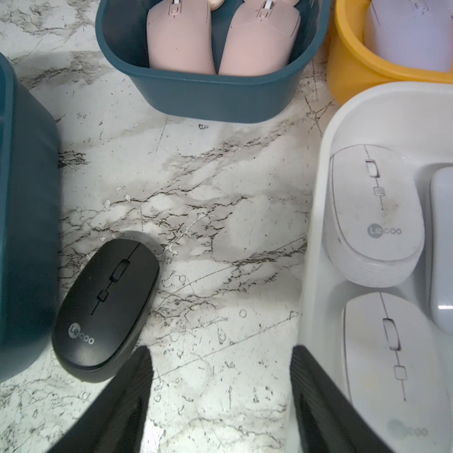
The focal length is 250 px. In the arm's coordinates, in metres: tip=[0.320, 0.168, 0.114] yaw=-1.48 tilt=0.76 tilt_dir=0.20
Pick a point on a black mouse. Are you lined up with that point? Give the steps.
Black mouse: at (107, 302)
Going straight down, the gripper lands at: (239, 334)
Error right in the image ≈ -0.093 m
Error up in the image ≈ 0.020 m
Image right, in the arm's axes = (cos(yaw), sin(yaw)) = (cos(-1.48), sin(-1.48)) = (0.091, -0.996)
Image up, in the arm's axes = (-sin(yaw), cos(yaw)) = (0.996, 0.091)
Move = error right * image right + error up * image up = -0.093 * (0.091, -0.996) + 0.020 * (0.996, 0.091) = (0.011, 0.094) m
Goal = tip + move = (0.320, 0.168) + (0.011, 0.094) = (0.331, 0.262) m
Distance to move = sqrt(0.011^2 + 0.094^2) = 0.095 m
Lined up (within 0.02 m)? 0.095 >= 0.02, so no
